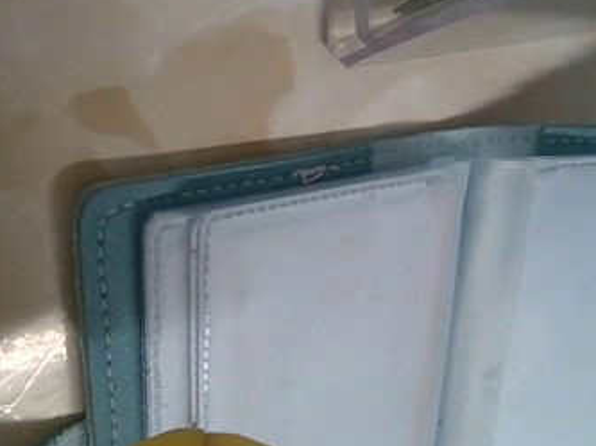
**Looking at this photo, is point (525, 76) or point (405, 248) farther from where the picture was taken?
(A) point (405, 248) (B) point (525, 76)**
B

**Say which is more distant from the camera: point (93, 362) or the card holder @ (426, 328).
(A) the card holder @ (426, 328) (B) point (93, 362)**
A

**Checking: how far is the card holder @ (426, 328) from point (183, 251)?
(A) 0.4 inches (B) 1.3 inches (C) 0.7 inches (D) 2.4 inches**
D

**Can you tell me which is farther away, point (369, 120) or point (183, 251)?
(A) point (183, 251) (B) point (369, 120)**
B

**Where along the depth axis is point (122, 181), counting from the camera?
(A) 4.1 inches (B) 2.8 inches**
A

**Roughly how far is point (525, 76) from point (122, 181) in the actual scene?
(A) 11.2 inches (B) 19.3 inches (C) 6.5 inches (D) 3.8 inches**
D

